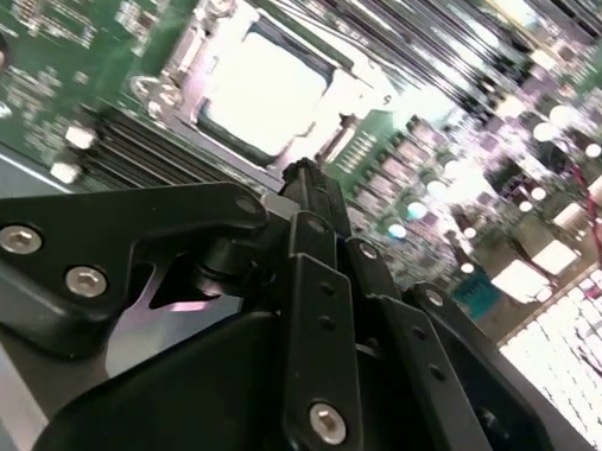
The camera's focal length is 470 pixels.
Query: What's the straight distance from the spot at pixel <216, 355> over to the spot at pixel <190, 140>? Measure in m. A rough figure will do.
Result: 0.16
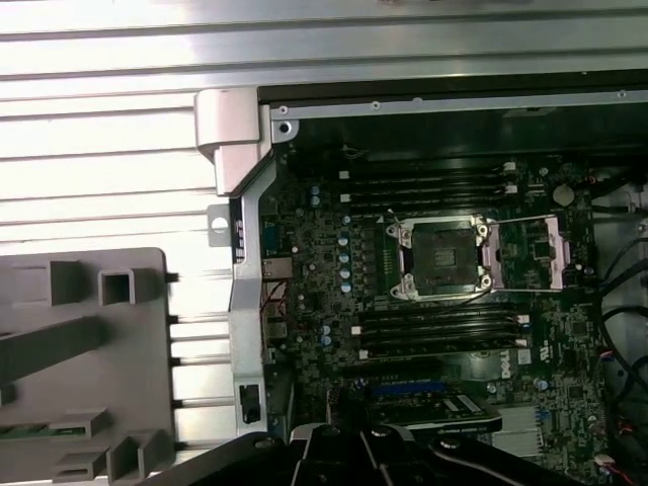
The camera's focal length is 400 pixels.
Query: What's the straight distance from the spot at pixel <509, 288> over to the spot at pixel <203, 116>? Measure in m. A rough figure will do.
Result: 0.30
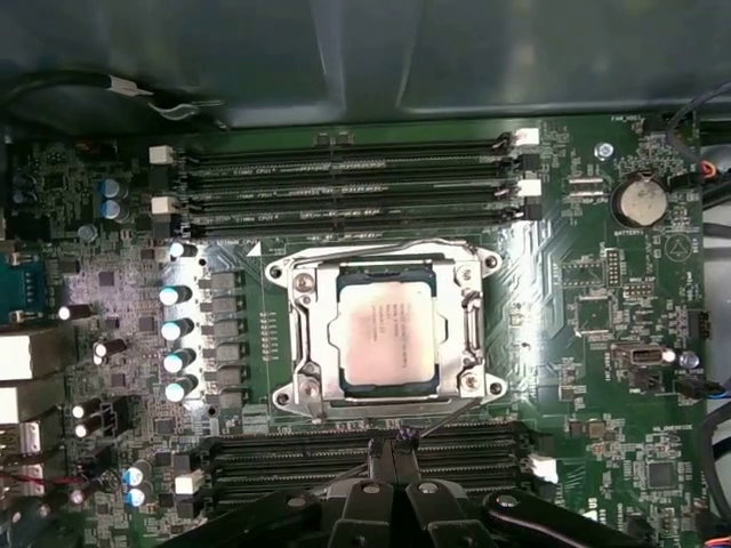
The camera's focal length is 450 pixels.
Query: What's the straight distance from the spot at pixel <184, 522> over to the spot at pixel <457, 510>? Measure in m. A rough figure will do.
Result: 0.15
